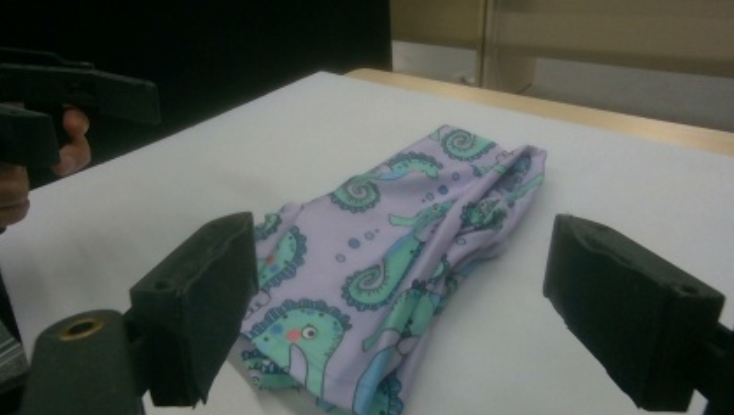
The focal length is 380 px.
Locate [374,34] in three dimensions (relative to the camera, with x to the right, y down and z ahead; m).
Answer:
(0.020, -0.495, 1.083)

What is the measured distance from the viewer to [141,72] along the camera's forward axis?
552mm

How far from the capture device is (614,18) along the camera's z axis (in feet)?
4.52

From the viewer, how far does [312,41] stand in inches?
32.38

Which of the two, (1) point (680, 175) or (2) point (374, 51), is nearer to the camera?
(1) point (680, 175)

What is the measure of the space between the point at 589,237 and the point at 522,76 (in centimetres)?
229.5

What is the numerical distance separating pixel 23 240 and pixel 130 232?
10.8 centimetres

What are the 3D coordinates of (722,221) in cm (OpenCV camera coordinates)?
(25.8, 1.0, 27.5)

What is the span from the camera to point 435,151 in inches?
14.29

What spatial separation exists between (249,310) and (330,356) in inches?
2.28

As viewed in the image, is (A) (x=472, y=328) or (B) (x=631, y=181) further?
(B) (x=631, y=181)

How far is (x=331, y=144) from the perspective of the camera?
446mm

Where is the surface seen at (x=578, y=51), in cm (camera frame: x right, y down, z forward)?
(84.8, -62.4, 151.4)

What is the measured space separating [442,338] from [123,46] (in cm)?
57.4

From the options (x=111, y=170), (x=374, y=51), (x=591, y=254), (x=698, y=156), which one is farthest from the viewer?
(x=374, y=51)

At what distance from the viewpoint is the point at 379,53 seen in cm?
112.3

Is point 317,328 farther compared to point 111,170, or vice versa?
point 111,170

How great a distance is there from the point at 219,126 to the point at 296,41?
0.35 meters

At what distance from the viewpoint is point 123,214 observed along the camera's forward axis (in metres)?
0.38

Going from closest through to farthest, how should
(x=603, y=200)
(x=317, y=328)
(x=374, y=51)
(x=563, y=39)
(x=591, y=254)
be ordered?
(x=591, y=254) < (x=317, y=328) < (x=603, y=200) < (x=374, y=51) < (x=563, y=39)

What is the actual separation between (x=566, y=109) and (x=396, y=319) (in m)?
0.43

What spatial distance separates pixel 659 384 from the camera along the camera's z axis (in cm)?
6.7

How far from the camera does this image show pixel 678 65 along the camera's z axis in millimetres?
1317
